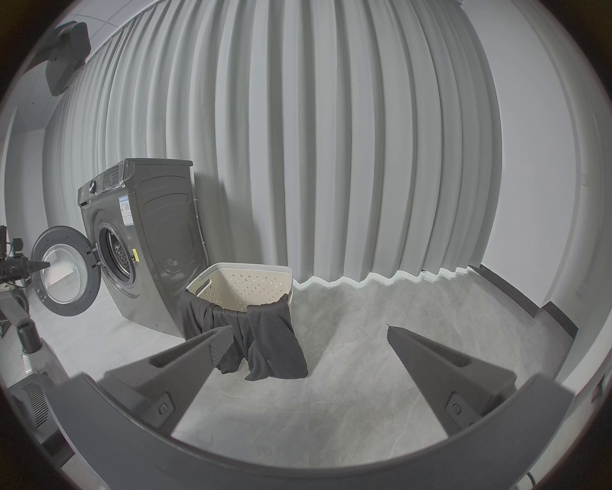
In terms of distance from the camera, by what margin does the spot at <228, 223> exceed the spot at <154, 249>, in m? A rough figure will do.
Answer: About 0.45 m
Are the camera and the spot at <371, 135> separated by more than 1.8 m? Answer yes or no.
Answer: No
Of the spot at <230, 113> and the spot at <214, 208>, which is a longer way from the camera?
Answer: The spot at <214, 208>
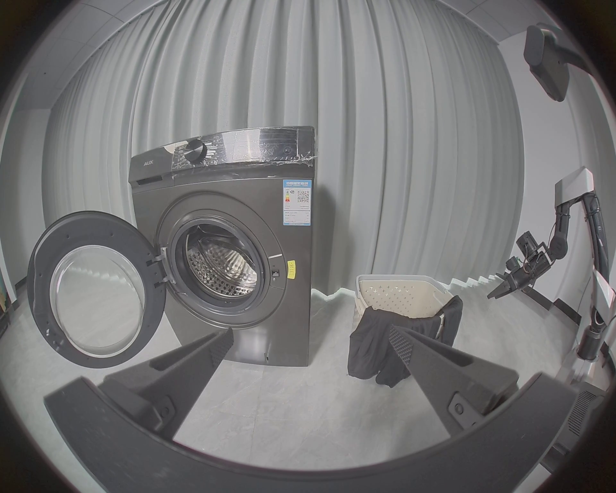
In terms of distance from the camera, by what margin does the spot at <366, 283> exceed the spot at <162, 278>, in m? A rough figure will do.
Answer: About 0.26 m
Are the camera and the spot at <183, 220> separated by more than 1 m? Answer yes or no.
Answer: No
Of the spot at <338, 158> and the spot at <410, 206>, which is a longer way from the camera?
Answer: The spot at <410, 206>
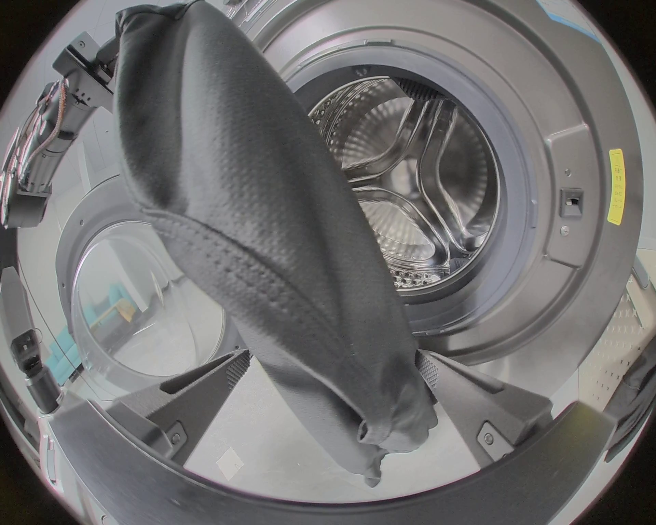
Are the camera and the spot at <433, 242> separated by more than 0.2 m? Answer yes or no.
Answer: Yes
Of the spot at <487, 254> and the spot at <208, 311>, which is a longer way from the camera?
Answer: The spot at <208, 311>
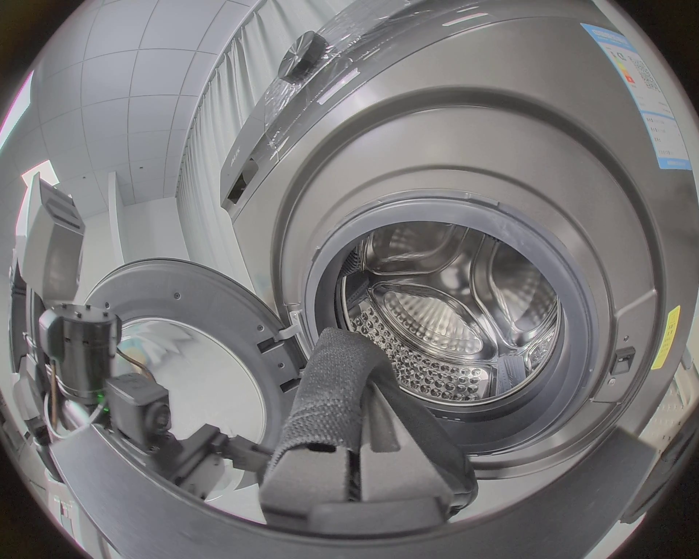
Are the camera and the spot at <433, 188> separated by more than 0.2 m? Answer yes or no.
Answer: No
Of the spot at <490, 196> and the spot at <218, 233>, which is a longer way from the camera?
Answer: The spot at <218, 233>
